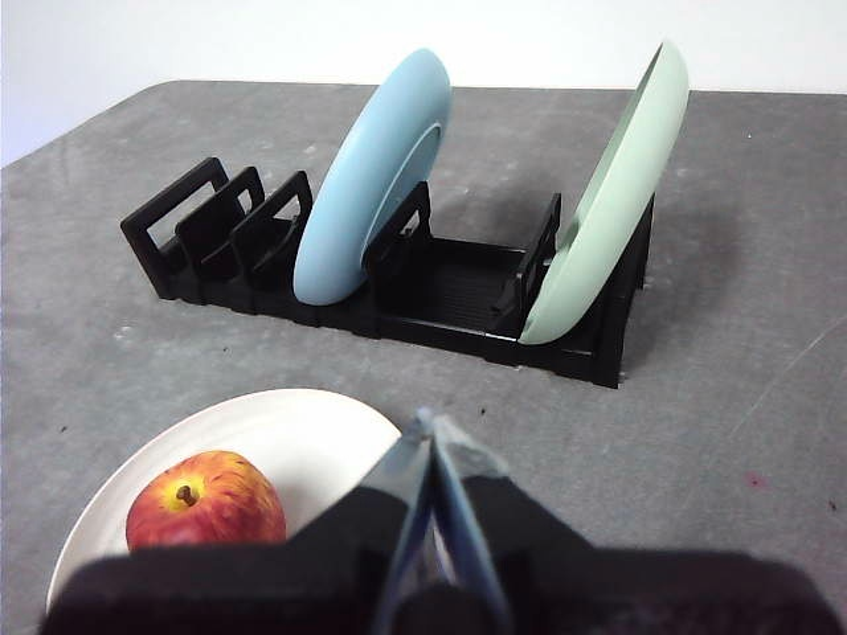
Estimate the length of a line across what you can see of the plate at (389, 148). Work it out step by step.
Real size ≈ 18.0 cm
Edge pixels: (298, 300), (442, 67)
Size in pixels = √((442 − 298)² + (300 − 67)²) = 274 px
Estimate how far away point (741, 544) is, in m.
0.304
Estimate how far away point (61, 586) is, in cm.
31.4
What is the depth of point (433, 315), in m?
0.463
